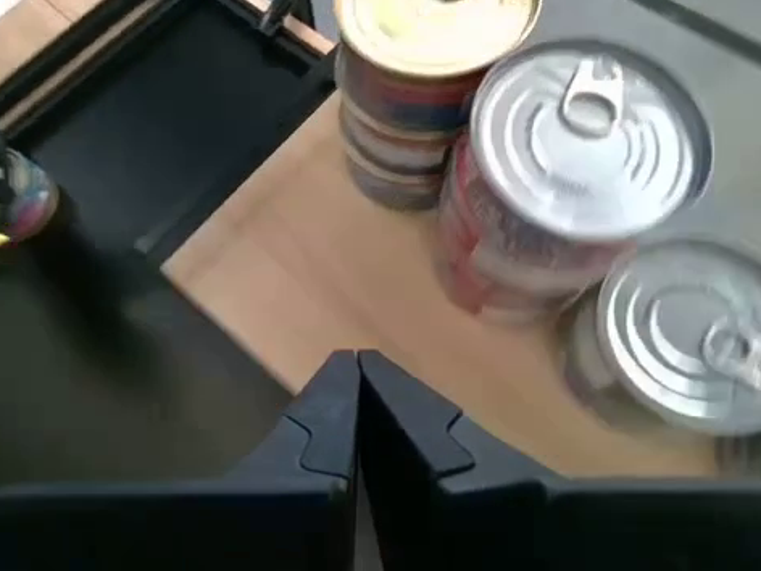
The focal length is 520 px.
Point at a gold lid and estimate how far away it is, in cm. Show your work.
Position in the image: (428, 33)
Opposite edges: (342, 34), (526, 34)
Size in pixels = 526 − 342 = 184 px
Physical size ≈ 7.3 cm
Depth = focal length × physical size ÷ size in pixels = 520 × 7.3 ÷ 184 = 20.6 cm
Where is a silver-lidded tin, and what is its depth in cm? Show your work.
Position in the image: (589, 133)
Opposite edges: (529, 49), (649, 228)
Size in pixels = √((649 − 529)² + (228 − 49)²) = 216 px
Physical size ≈ 8.0 cm
Depth = focal length × physical size ÷ size in pixels = 520 × 8.0 ÷ 216 = 19.3 cm
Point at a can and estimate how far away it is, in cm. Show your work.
Position in the image: (694, 331)
Opposite edges: (684, 428), (703, 241)
Size in pixels = √((703 − 684)² + (428 − 241)²) = 188 px
Physical size ≈ 8.4 cm
Depth = focal length × physical size ÷ size in pixels = 520 × 8.4 ÷ 188 = 23.2 cm
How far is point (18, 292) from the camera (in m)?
0.51
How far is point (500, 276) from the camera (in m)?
0.22
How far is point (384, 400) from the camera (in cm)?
8.0
